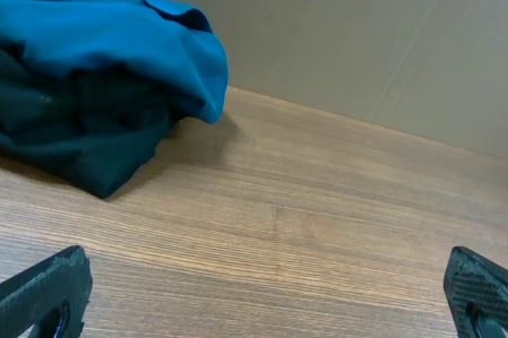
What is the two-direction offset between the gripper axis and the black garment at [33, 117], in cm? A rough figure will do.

left by 20 cm, then down by 5 cm

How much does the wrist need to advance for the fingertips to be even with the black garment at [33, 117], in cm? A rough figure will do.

21 cm

